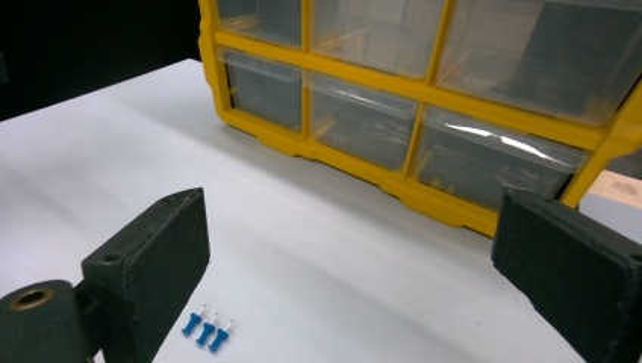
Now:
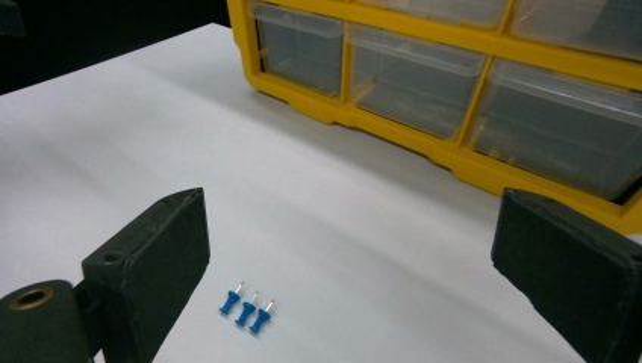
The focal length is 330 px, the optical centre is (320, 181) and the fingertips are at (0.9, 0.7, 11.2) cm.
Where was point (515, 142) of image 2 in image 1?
[451, 175]
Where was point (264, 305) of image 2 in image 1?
[223, 325]
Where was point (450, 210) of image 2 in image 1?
[397, 236]
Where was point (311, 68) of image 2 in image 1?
[276, 106]
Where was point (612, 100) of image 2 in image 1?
[517, 141]
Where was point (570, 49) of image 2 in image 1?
[481, 99]
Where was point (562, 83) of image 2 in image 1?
[478, 127]
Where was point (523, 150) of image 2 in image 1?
[458, 181]
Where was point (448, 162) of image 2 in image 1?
[397, 191]
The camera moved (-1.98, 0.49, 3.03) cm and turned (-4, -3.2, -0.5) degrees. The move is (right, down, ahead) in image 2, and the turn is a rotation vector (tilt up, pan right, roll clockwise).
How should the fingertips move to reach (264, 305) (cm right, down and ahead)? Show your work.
Same point in image 1: (223, 325)
Lens distortion: small
With the camera's turn undone = (223, 325) rotated by (4, 3.2, 0.5) degrees = (244, 296)
Parallax in x = 244 - 264 = -20 px
Pixels from centre = 244 - 320 = -76 px
Depth = (focal length * move right - pixels from centre * move ahead) / parallax = (330 * (-1.98) - (-76) * 3.03) / (-20) = (-653.4 - (-230.28)) / (-20) = -423.12 / (-20) = 21.2 cm
Right of the camera = (x - centre x) * depth / focal length = (264 - 320) * 21.2 / 330 = -3.6 cm
Down from the camera = (y - centre y) * depth / focal length = (305 - 181) * 21.2 / 330 = 8.0 cm
From the fingertips = (right, down, depth) - fingertips = (-3.6, 8.0, 21.2) - (0.9, 0.7, 11.2) = (-4.5, 7.3, 10.0) cm
If I closed now, would that point be between the fingertips? no
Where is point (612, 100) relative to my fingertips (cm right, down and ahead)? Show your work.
Same point in image 1: (517, 141)
Lens distortion: small
With the camera's turn undone = (517, 141) rotated by (4, 3.2, 0.5) degrees = (546, 117)
Parallax in x = 546 - 612 = -66 px
Pixels from centre = 546 - 320 = 226 px
Depth = (focal length * move right - pixels from centre * move ahead) / parallax = (330 * (-1.98) - 226 * 3.03) / (-66) = (-653.4 - 684.78) / (-66) = -1338.18 / (-66) = 20.3 cm
Right of the camera ≈ 18.2 cm
Down from the camera ≈ -5.0 cm
From the fingertips = (right, down, depth) - fingertips = (18.2, -5.0, 20.3) - (0.9, 0.7, 11.2) = (17.3, -5.7, 9.1) cm
If I closed now, would that point be between the fingertips? no
